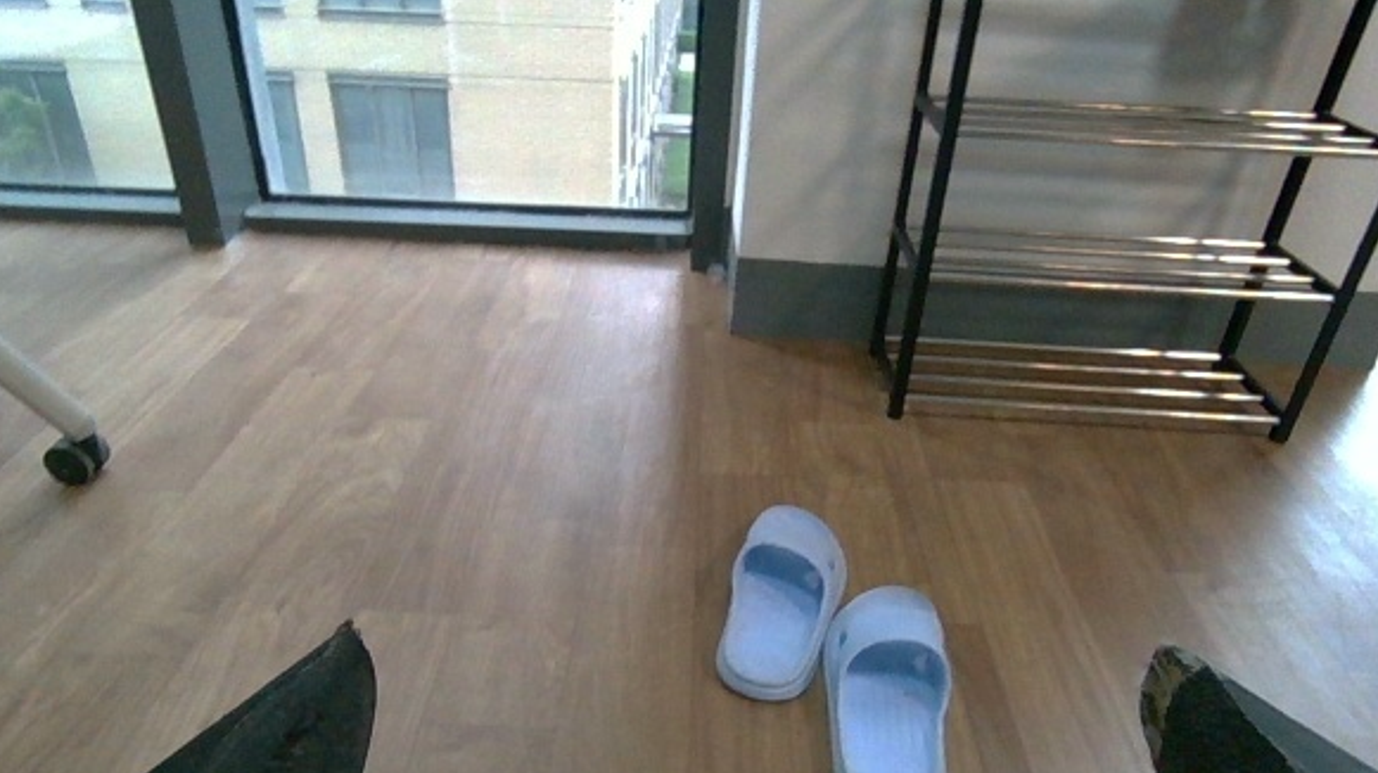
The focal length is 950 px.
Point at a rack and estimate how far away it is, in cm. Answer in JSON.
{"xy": [1085, 382], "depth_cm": 127.2}
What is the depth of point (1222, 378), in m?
1.244
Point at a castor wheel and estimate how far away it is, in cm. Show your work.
Location: (74, 463)
Edge pixels: (57, 478), (99, 436)
Apparent size = sqrt((99 - 57)^2 + (478 - 436)^2) = 59 px
True size ≈ 6.4 cm
Distance from the camera = focal length * true size / apparent size = 950 * 6.4 / 59 = 103.1 cm
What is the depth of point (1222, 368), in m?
1.301
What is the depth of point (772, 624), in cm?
82.0
